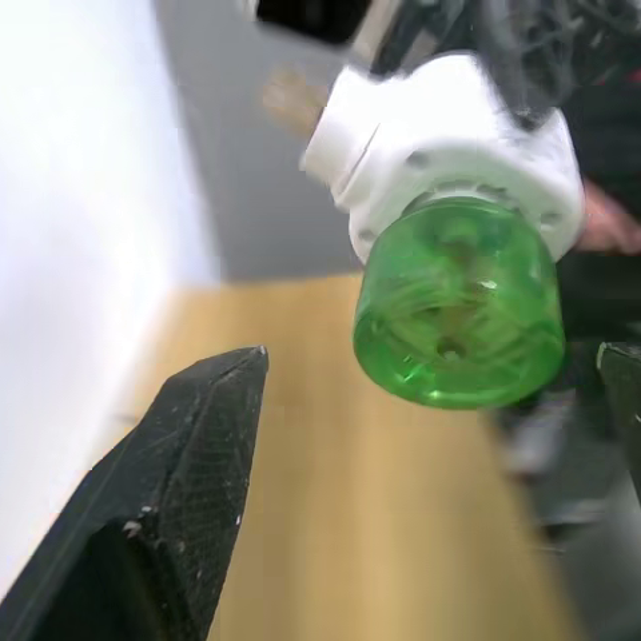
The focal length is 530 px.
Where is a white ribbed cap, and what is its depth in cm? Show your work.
Location: (351, 116)
Edges: (319, 119), (368, 144)
Apparent size = √((368 − 319)² + (144 − 119)²) = 55 px
Physical size ≈ 1.3 cm
Distance = focal length × physical size ÷ apparent size = 530 × 1.3 ÷ 55 = 12.5 cm
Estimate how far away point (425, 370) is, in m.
0.11
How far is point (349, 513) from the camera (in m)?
0.34
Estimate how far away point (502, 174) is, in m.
0.12
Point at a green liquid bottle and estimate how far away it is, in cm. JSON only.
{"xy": [461, 327], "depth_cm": 10.7}
